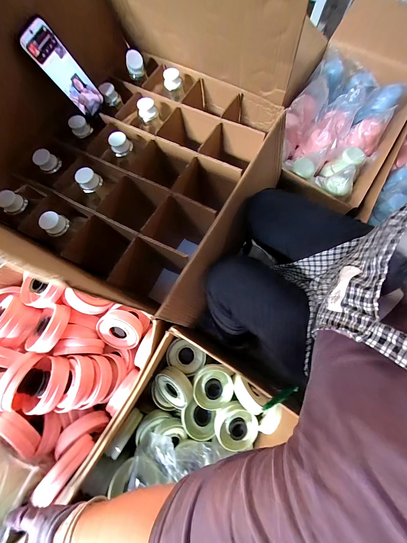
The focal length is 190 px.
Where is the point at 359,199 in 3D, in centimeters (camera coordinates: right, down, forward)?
(53.1, -24.6, 64.8)

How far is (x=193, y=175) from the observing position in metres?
0.49

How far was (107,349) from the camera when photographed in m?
0.63

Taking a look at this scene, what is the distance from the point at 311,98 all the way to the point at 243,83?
0.51 m

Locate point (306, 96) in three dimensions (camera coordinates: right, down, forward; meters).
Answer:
(0.475, -0.811, 0.883)

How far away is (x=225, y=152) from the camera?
584 mm

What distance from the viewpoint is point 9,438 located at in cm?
44.9

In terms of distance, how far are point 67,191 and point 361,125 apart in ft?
3.66

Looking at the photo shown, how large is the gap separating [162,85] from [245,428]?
1056mm

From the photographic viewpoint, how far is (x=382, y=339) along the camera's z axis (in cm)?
17.4

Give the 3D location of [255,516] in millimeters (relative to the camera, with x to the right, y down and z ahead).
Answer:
(43, 203, 158)

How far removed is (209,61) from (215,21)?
21.7 centimetres

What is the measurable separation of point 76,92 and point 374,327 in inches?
27.90

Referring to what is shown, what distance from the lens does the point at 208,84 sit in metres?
0.61

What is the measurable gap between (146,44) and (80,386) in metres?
1.02

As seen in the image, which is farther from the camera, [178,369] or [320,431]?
[178,369]

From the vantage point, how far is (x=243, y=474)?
0.623 ft

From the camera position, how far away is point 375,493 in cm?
11.3

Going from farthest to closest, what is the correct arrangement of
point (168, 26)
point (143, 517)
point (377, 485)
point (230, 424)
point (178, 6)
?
1. point (230, 424)
2. point (168, 26)
3. point (178, 6)
4. point (143, 517)
5. point (377, 485)

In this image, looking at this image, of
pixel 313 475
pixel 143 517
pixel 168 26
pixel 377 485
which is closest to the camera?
pixel 377 485

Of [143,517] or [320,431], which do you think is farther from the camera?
[143,517]

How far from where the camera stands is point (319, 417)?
16.7cm

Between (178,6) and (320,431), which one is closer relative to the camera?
(320,431)
